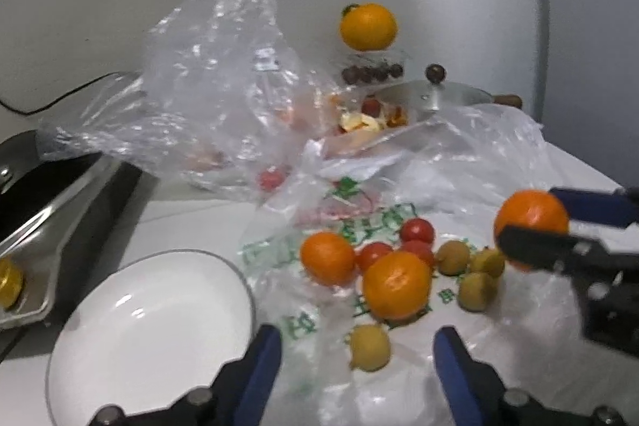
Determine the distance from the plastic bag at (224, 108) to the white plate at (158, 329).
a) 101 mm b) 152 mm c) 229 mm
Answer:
c
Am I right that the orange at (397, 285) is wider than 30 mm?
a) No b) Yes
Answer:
b
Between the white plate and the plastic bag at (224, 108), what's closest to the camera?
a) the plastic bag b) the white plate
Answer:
b
